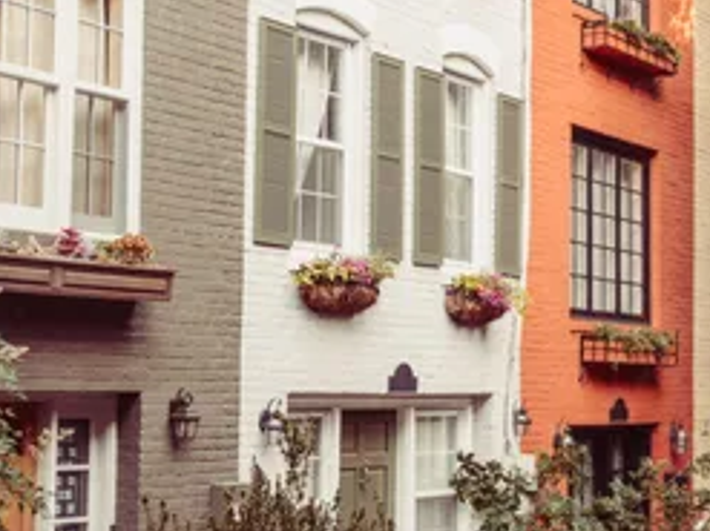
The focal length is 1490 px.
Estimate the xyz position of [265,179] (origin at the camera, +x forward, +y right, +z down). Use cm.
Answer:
(1129, -68, -66)

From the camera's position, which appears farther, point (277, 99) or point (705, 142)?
point (705, 142)

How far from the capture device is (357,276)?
1175cm

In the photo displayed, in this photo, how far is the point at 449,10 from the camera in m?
13.5

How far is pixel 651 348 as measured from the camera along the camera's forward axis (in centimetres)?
1578

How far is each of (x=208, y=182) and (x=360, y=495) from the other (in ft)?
11.0

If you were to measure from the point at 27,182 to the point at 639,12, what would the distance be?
30.7 feet

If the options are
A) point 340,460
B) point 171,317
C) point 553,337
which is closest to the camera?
point 171,317

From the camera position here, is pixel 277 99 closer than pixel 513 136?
Yes

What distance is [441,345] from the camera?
13242 mm

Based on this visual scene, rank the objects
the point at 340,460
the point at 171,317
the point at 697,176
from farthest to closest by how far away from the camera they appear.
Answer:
the point at 697,176, the point at 340,460, the point at 171,317

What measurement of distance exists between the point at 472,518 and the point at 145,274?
16.9ft

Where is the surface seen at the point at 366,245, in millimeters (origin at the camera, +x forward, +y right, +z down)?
(12379, 92, -167)

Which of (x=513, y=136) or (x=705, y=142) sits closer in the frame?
(x=513, y=136)

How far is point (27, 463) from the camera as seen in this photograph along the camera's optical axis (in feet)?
32.2

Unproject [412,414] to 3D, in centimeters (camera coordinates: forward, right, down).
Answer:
(1312, 50, 132)

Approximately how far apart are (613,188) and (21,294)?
28.6 ft

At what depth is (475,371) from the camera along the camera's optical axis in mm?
13656

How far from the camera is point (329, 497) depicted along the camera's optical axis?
1214cm

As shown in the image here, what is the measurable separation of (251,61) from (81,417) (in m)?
3.03

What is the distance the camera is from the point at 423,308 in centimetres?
1304

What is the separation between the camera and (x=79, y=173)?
388 inches

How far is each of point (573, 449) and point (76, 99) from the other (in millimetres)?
6366
